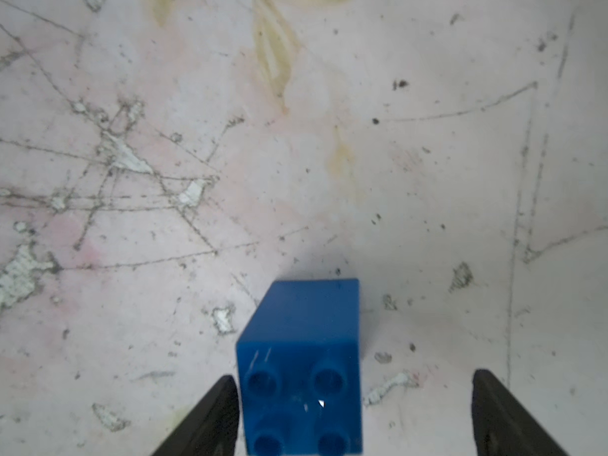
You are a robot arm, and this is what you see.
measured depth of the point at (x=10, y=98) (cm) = 13
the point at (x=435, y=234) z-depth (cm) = 11
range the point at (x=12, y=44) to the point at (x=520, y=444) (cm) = 18
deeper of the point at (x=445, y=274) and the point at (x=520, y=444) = point at (x=445, y=274)
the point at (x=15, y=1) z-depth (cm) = 12
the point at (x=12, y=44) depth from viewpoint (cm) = 12
